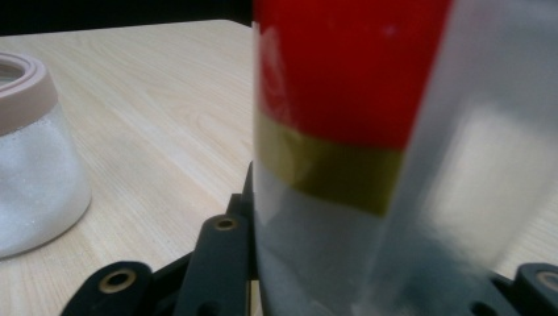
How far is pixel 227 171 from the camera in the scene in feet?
0.788

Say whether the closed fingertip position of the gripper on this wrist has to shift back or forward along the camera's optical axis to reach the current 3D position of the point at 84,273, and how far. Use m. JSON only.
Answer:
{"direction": "forward", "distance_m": 0.046}

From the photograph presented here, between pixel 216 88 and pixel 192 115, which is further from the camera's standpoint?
pixel 216 88

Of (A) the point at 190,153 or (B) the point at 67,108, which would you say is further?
(B) the point at 67,108

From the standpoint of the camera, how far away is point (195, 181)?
0.746 ft

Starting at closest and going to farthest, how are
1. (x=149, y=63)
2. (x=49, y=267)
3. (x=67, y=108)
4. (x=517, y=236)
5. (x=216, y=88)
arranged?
(x=49, y=267)
(x=517, y=236)
(x=67, y=108)
(x=216, y=88)
(x=149, y=63)

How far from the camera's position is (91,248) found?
172 millimetres

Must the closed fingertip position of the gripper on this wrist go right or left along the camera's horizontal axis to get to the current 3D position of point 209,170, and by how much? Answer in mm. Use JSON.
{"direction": "left", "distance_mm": 66}

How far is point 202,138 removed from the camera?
0.275 m

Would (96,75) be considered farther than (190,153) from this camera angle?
Yes

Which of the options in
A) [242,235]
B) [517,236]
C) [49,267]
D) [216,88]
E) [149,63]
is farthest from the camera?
[149,63]

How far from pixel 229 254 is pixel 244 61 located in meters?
0.436

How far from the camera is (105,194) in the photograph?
207 mm

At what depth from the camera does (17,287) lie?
0.149 metres

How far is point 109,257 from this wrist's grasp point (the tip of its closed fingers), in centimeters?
13.2

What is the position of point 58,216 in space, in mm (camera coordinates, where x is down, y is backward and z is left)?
(35, -168, 130)

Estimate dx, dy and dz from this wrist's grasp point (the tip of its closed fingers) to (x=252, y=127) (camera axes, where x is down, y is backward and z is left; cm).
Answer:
(-3.9, -18.7, 3.6)

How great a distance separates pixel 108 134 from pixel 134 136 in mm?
25

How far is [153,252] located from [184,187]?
0.059m

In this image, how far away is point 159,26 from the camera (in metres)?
0.578

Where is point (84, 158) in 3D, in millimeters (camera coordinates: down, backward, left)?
(1, -238, 162)

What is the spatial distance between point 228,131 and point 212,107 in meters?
0.055

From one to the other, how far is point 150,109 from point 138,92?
48 mm

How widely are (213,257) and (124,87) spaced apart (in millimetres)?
354

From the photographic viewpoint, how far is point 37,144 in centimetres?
14.4

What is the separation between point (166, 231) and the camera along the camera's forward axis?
186mm

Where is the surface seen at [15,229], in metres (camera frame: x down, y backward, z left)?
(0.039, -0.154, 0.142)
